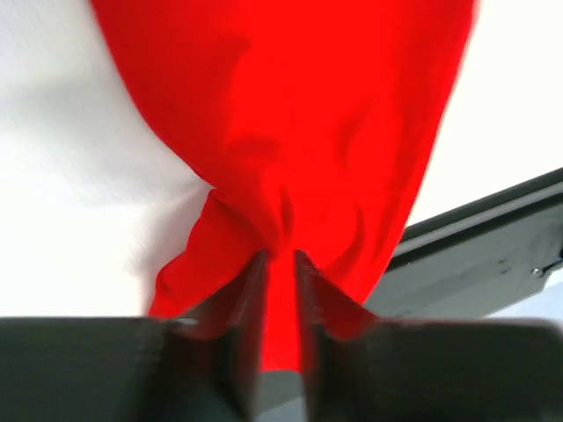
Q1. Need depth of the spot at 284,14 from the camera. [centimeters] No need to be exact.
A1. ~13 centimeters

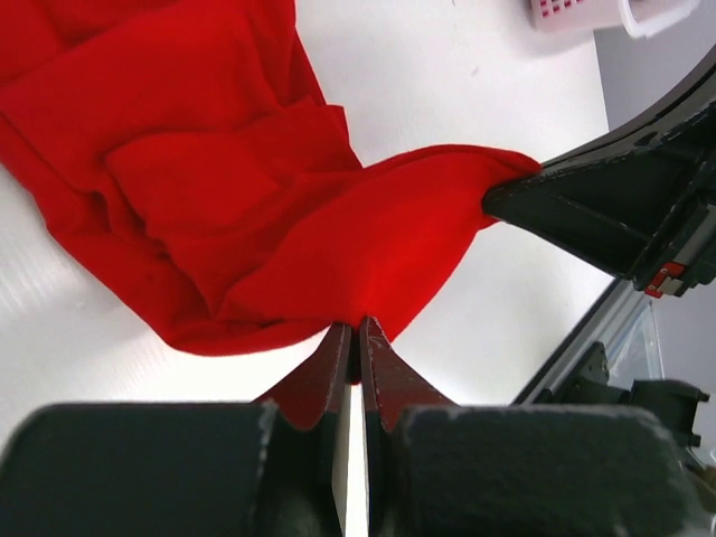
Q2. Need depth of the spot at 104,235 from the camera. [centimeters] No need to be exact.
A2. ~23 centimeters

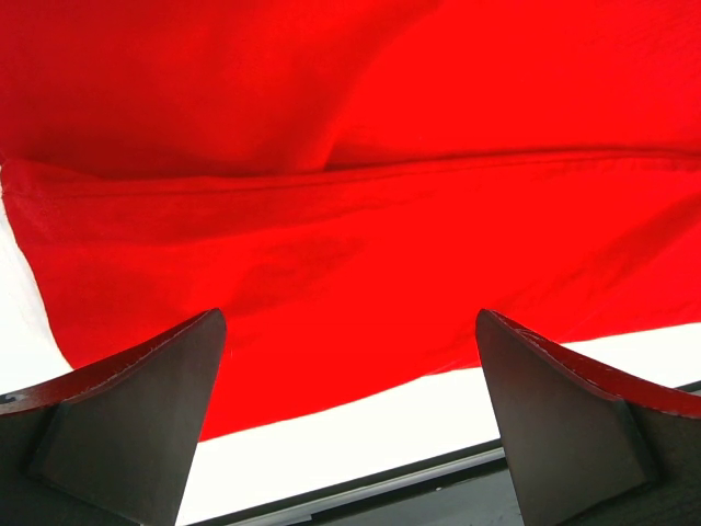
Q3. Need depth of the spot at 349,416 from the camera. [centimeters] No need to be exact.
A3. ~28 centimeters

